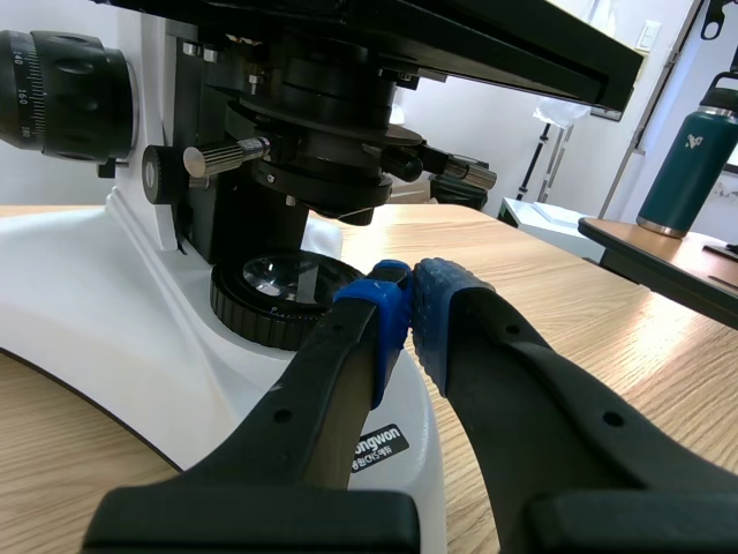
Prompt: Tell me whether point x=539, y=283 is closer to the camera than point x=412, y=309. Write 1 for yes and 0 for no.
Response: 0

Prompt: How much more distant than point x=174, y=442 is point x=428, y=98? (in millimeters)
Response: 1877 mm

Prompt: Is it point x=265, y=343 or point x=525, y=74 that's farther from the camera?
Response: point x=265, y=343

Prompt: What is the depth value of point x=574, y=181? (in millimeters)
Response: 2693 mm

